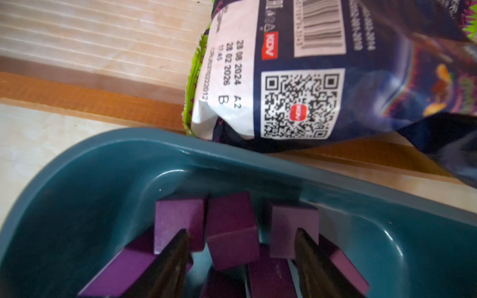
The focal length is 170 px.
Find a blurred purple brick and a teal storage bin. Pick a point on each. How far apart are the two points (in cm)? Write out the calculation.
Blurred purple brick: pixel (232, 226), depth: about 9.0 cm
Teal storage bin: pixel (103, 167), depth: about 8.0 cm
Gap in the image plane: about 6.9 cm
Depth gap = 9.0 - 8.0 = 1.0 cm
Total distance = sqrt(gap in the image plane^2 + depth gap^2) = sqrt(6.9^2 + 1.0^2) = 7.0 cm
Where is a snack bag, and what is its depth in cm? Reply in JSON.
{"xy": [309, 77], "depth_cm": 6.9}
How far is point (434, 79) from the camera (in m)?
0.062
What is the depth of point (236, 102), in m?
0.074
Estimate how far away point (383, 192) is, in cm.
7.5
